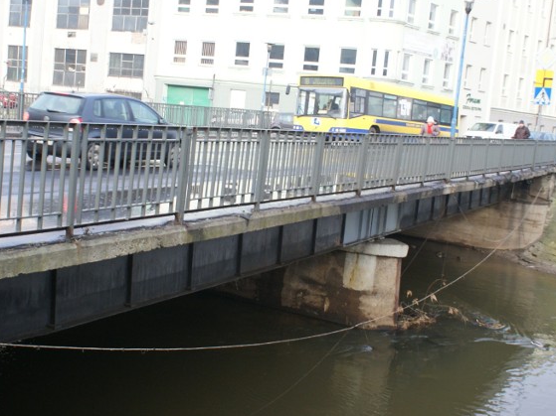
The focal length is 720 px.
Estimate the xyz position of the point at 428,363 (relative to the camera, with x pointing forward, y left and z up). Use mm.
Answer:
(13172, -2729, -2838)

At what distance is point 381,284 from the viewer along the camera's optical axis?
46.9 feet

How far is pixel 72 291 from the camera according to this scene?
708 centimetres

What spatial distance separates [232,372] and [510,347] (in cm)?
624

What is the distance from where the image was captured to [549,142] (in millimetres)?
28031

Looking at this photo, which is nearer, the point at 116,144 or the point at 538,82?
the point at 116,144

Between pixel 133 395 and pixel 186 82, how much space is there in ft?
129

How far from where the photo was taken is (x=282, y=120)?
116ft

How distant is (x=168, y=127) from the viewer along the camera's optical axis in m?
7.80

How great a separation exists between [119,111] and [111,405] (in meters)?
6.44

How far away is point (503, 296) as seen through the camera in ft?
63.6

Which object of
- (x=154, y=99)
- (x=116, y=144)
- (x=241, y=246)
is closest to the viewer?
(x=116, y=144)

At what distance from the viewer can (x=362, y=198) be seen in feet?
40.9

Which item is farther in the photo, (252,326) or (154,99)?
(154,99)

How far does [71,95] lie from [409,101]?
2189cm

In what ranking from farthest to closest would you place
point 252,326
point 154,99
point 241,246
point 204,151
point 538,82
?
point 154,99 → point 538,82 → point 252,326 → point 241,246 → point 204,151

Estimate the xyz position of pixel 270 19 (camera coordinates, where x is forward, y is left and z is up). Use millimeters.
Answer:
(46006, 508, 12030)

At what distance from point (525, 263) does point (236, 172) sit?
17935 millimetres

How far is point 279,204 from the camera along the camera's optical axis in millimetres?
10314

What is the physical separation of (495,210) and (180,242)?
21.0 m

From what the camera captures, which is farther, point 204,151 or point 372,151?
point 372,151

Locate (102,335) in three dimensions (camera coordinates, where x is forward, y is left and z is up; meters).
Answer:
(12.87, 3.13, -2.28)

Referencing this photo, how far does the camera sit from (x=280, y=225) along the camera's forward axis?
10.6 m
